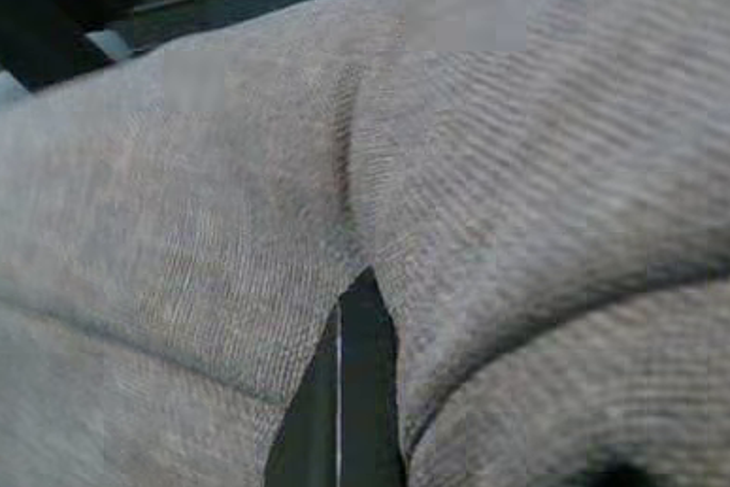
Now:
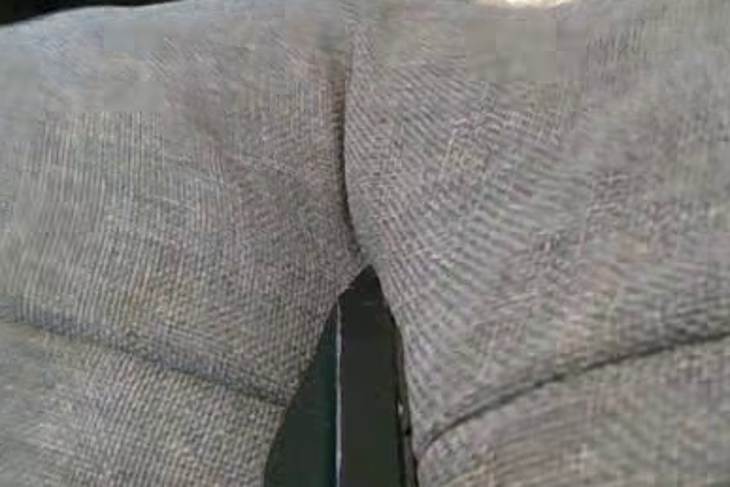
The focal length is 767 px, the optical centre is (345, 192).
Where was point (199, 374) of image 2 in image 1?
moved
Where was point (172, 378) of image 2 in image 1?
moved
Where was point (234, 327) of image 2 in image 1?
moved
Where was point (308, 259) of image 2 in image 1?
moved
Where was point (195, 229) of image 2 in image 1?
moved
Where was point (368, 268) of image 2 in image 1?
on the gripper
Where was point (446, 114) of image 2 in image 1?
moved
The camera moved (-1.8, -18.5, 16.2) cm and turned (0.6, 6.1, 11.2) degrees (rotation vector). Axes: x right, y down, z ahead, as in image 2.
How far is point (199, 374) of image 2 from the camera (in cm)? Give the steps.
In image 1: it moved, so can't triangulate
Depth ~ 9.8 cm
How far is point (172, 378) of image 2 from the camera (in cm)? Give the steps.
In image 1: it moved, so can't triangulate
Depth ~ 9.7 cm
